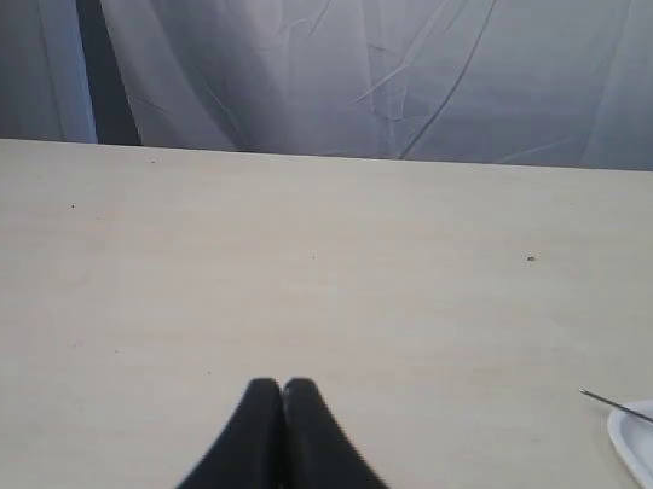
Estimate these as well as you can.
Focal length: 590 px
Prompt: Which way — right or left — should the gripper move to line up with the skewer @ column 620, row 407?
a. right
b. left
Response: a

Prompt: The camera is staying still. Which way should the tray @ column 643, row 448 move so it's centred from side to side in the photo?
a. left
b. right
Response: a

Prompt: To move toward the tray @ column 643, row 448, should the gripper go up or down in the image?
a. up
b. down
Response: b

